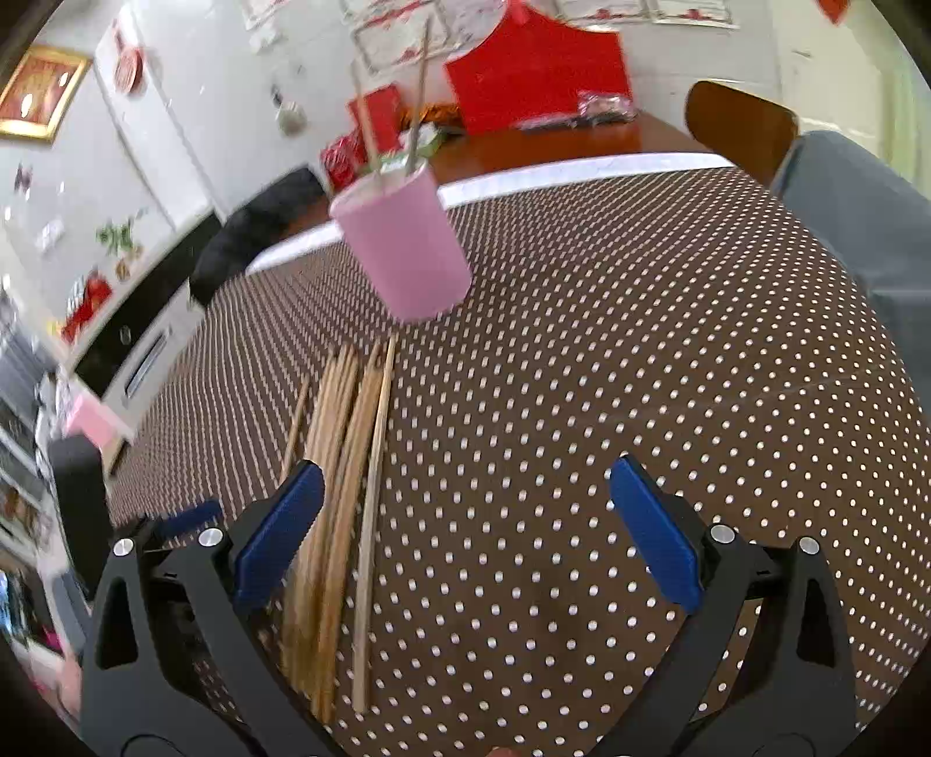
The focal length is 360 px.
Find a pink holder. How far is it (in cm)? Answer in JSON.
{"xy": [402, 245], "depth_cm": 24.2}
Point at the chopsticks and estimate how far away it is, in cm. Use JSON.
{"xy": [344, 478], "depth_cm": 20.7}
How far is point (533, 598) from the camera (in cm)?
13.1
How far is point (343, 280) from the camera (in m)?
0.387
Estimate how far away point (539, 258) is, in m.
0.295
